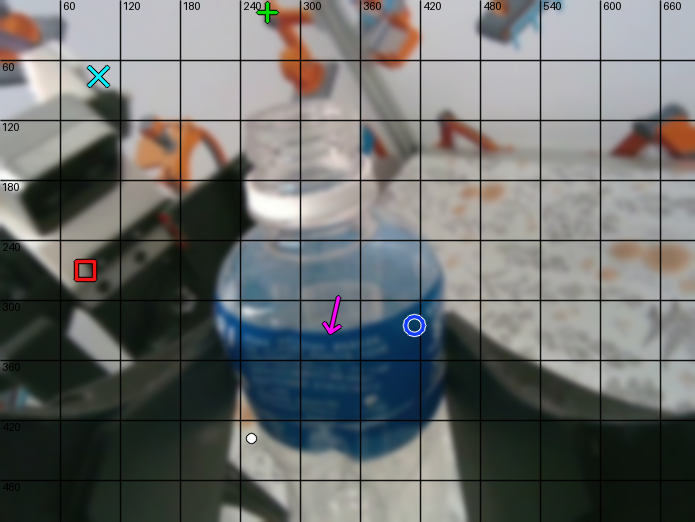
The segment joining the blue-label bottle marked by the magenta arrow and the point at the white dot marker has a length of 585 mm.
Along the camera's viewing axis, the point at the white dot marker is 619 mm out.
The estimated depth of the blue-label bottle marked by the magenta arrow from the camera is 98 mm.
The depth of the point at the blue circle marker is 105 mm.
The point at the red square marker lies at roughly 189 mm from the camera.
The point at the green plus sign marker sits 699 mm from the camera.
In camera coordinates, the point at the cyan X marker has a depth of 584 mm.
